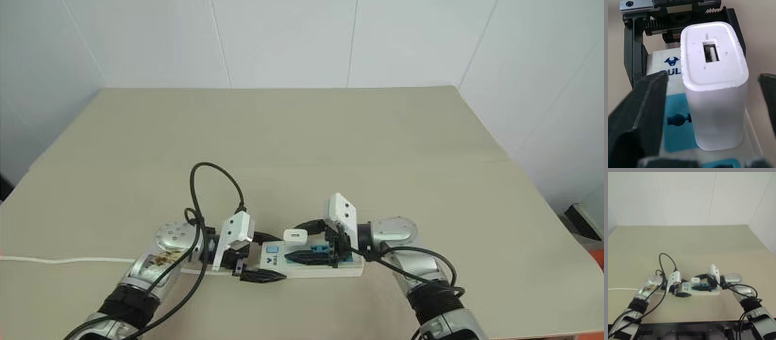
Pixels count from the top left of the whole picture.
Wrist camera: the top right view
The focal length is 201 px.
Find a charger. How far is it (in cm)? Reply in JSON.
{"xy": [713, 89], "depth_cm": 7.8}
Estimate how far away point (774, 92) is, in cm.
9.1
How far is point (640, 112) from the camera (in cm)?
6.8
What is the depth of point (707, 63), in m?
0.087
